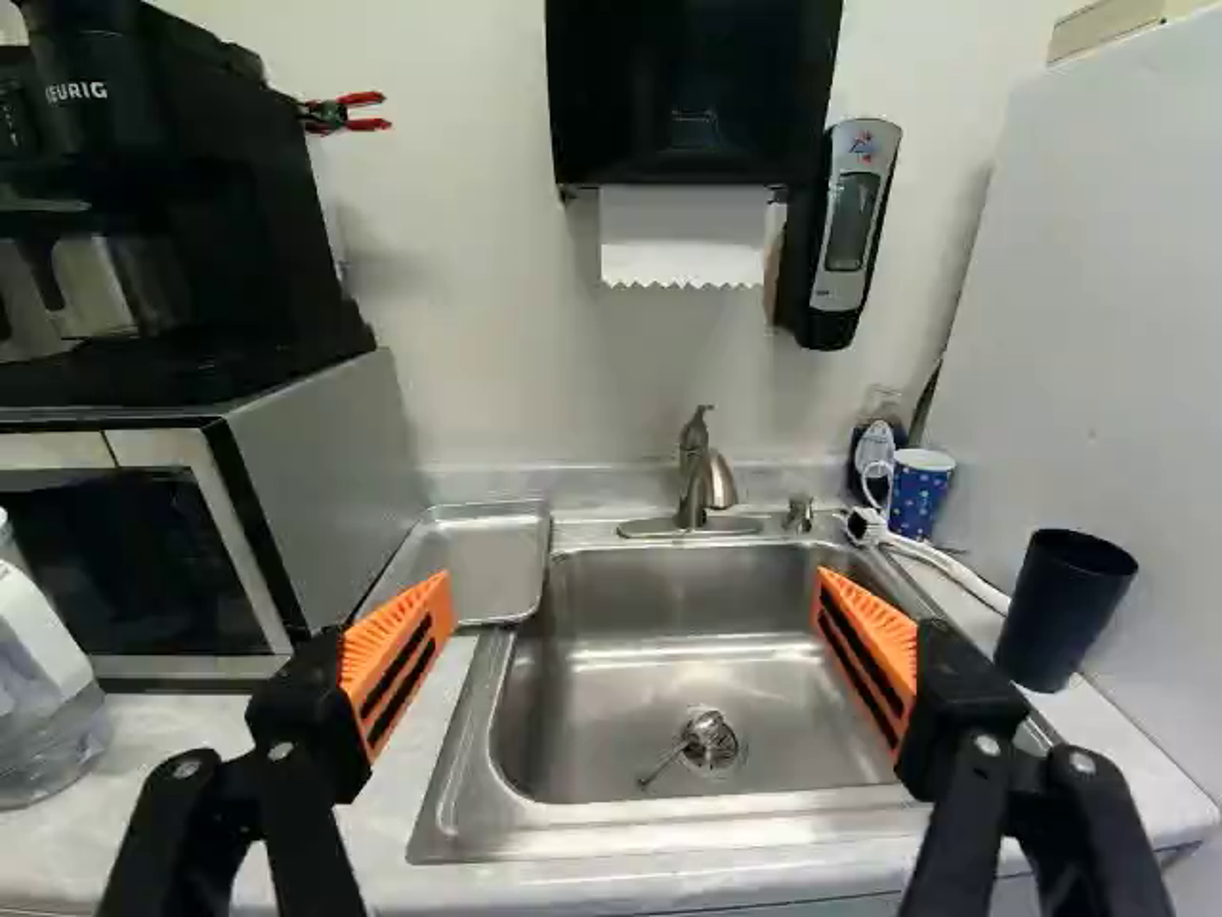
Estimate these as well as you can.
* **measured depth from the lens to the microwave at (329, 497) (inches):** 21.4
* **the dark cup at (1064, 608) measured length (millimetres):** 182
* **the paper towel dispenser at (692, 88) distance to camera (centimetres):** 45.2
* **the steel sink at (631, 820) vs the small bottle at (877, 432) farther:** small bottle
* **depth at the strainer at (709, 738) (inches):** 27.2
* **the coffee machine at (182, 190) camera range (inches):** 16.7
